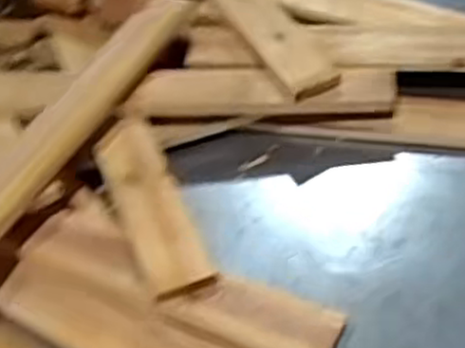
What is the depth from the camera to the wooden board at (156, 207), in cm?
70.8
